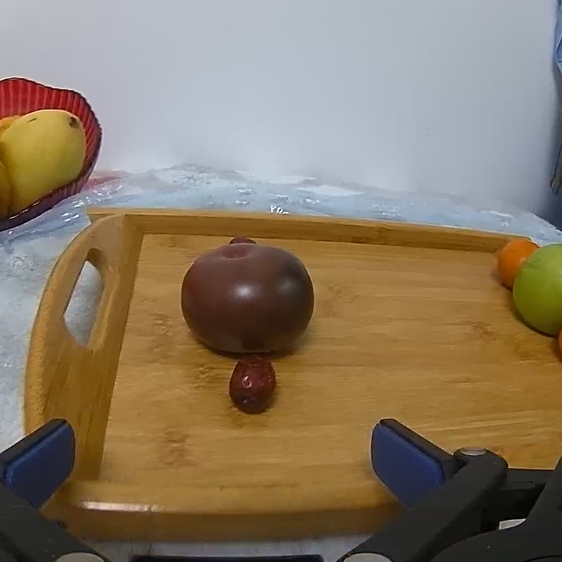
[request] If this photo were flipped upside down, would the wrinkly red jujube appear above the smooth green apple?
[reply] Yes.
[request] Moving straight from the camera at a steady speed, which of the wrinkly red jujube or the yellow mango would be reached sooner?
[reply] The wrinkly red jujube.
[request] If someone named the wrong side of the wrinkly red jujube for the smooth green apple from the camera's view, which side would the error say: left or right?
[reply] Left.
[request] Suppose a light puff of air blows the yellow mango slightly toward the camera's right. Do the yellow mango and the smooth green apple end up further apart or closer together?
[reply] Closer together.
[request] Is it wrong to say that the wrinkly red jujube sits right of the yellow mango from the camera's point of view?
[reply] No.
